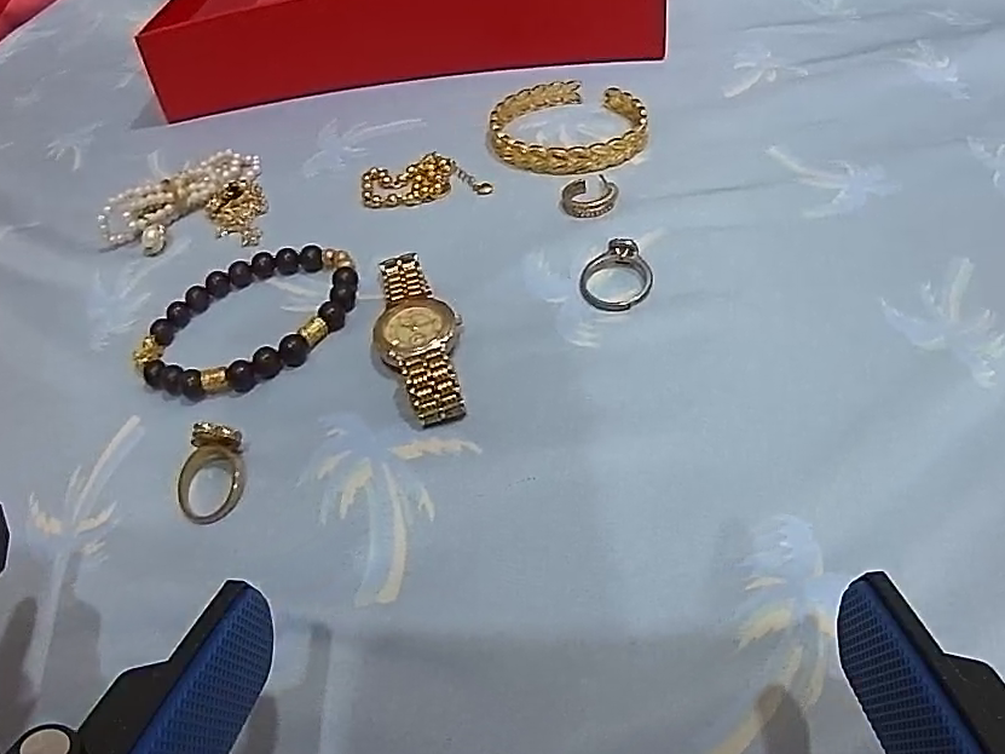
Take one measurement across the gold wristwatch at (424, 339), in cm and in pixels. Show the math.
True span ≈ 2.3 cm
Edges: (373, 342), (457, 338)
Apparent span = sqrt((457 - 373)^2 + (342 - 338)^2) = 84 px
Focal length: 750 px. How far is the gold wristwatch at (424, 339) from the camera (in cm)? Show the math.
Distance from the camera = focal length * true span / apparent span = 750 * 2.3 / 84 = 20.5 cm
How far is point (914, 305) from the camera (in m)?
0.198
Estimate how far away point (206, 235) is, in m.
0.245
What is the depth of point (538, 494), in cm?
16.7
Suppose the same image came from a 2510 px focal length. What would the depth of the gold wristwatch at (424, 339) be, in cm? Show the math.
Distance from the camera = focal length * true span / apparent span = 2510 * 2.3 / 84 = 68.7 cm
